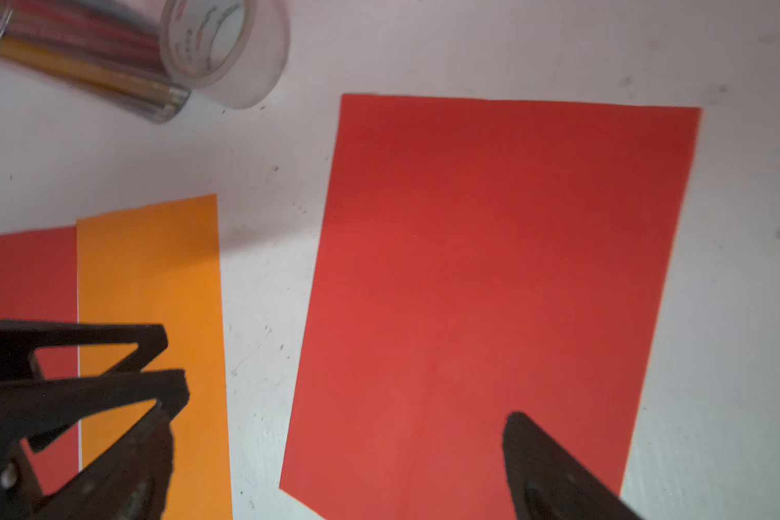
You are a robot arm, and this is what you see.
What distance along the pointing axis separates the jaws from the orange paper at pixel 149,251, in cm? About 24.1 cm along the axis.
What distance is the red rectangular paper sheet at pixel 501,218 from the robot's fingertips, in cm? Approximately 17.3 cm.
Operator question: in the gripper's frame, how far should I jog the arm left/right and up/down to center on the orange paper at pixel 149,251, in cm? It's 19.8 cm to the left and 8.2 cm down.
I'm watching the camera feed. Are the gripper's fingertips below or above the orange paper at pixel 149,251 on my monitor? In the 2D image, the gripper's fingertips are below the orange paper at pixel 149,251.
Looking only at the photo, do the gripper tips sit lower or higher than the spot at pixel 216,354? The gripper tips are lower in the photo.
